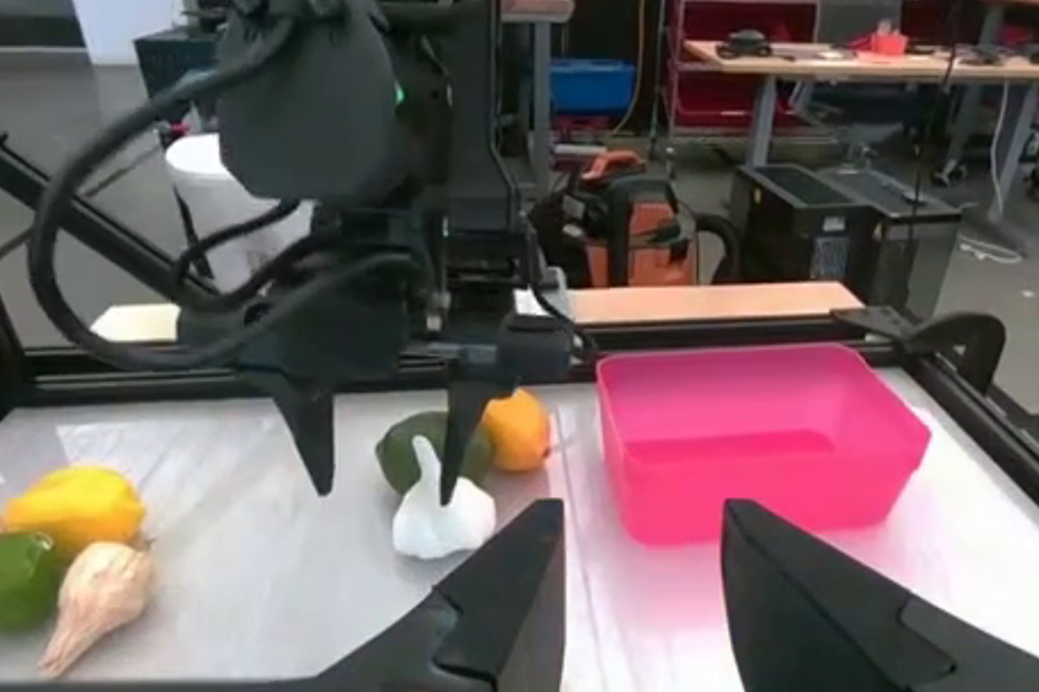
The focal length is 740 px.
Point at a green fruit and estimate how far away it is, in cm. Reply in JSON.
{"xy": [3, 581], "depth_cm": 35.9}
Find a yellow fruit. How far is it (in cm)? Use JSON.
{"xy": [78, 508], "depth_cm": 40.2}
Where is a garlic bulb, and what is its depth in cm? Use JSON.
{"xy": [108, 576], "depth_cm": 36.4}
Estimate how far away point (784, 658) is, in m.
0.083
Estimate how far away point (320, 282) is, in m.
0.284
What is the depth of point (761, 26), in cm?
368.7
